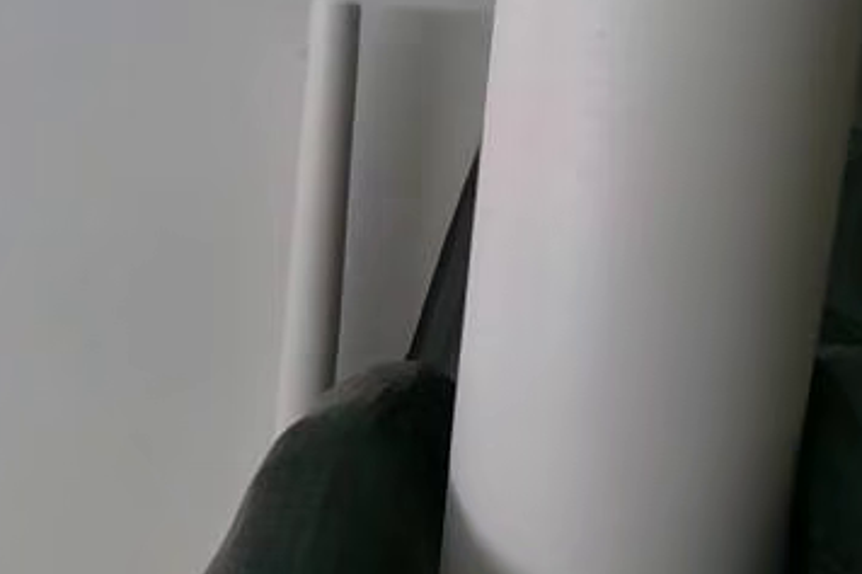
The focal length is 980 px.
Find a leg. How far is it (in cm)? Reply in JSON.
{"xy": [669, 216], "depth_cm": 6.8}
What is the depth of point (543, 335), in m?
0.07
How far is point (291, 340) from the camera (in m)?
0.59
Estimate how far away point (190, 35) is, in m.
0.53
